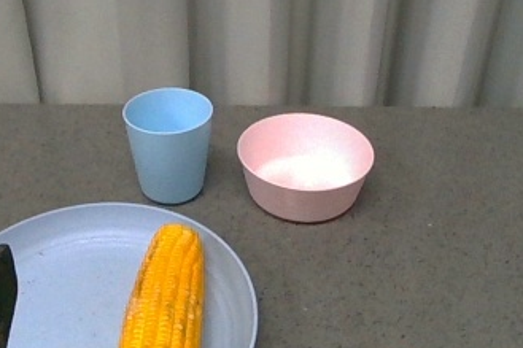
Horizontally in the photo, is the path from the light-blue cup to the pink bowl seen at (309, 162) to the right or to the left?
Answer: right
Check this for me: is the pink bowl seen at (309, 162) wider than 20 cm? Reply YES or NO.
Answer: NO
